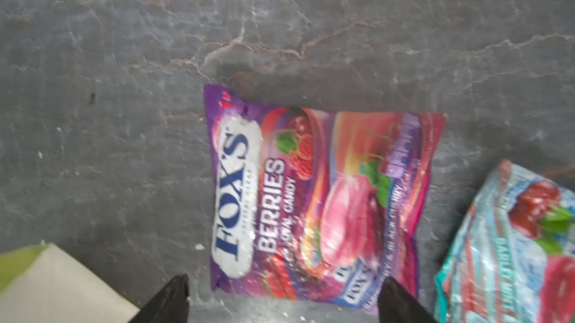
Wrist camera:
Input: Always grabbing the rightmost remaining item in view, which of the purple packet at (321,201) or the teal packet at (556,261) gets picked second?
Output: the purple packet
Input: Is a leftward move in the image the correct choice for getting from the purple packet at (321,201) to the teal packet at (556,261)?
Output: no
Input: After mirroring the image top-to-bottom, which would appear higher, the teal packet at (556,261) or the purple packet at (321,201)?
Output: the teal packet
